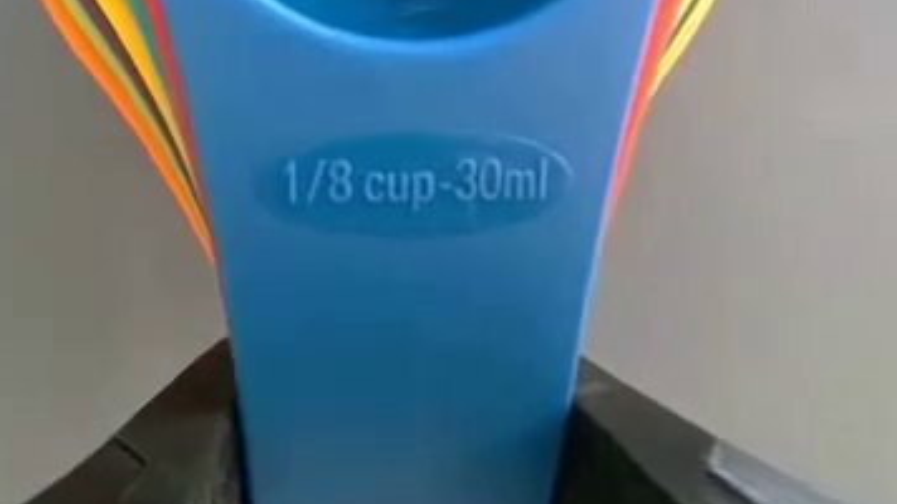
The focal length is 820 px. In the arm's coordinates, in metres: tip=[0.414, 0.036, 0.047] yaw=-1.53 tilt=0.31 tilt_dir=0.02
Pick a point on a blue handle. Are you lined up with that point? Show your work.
Blue handle: at (411, 74)
Where the gripper would land: (411, 389)
Gap right in the image ≈ -0.005 m
Gap up in the image ≈ 0.034 m
Image right, in the arm's axes = (cos(yaw), sin(yaw)) = (cos(-1.53), sin(-1.53)) = (0.041, -0.999)
Image up, in the arm's axes = (-sin(yaw), cos(yaw)) = (0.999, 0.041)
Move = gap right × image right + gap up × image up = -0.005 × (0.041, -0.999) + 0.034 × (0.999, 0.041) = (0.034, 0.006) m
Target = tip + move = (0.414, 0.036) + (0.034, 0.006) = (0.448, 0.042) m
Length of the move = √(0.034² + 0.006²) = 0.035 m
Lined up (within 0.02 m)? 0.035 ≥ 0.02, so no
